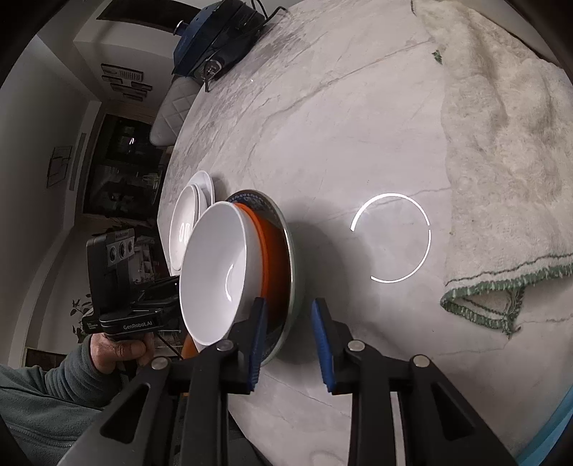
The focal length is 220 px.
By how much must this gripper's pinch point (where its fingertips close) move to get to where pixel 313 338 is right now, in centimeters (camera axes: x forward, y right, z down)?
(4.1, 2.0, 3.8)

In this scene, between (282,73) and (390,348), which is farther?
(282,73)

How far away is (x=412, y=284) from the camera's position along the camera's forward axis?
0.120 m

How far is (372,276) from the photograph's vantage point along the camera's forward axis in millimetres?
141

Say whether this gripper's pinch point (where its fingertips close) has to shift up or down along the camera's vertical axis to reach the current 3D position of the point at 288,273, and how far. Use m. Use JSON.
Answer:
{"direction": "up", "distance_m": 0.021}

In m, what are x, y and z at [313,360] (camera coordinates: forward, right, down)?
(0.167, 0.022, 0.094)

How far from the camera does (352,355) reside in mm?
74

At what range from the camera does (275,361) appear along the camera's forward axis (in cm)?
19.9

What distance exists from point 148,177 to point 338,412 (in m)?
4.410

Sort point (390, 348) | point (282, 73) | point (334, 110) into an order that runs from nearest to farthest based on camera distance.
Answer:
point (390, 348)
point (334, 110)
point (282, 73)

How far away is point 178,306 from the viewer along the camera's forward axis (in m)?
0.194

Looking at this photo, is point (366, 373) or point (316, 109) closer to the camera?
point (366, 373)

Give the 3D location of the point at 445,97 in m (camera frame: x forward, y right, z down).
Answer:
(0.093, 0.107, -0.102)

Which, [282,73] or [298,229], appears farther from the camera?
[282,73]

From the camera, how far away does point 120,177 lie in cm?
346.2

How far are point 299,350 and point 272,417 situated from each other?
0.104 meters

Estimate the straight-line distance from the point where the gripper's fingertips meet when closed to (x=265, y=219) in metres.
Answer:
0.063

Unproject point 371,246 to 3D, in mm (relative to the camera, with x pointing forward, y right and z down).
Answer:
(145, 58, -2)

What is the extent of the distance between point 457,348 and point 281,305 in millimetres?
116

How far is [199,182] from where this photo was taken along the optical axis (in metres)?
0.353

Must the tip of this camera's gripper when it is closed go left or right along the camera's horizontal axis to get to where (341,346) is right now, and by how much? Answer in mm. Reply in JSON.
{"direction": "right", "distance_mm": 21}

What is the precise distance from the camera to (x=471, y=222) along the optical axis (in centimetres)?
8.0

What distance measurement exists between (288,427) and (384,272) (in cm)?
18.7

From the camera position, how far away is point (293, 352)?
0.185 meters

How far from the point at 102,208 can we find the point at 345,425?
5124mm

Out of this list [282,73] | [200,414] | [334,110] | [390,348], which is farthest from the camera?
[282,73]

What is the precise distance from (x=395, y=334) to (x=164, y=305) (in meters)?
0.199
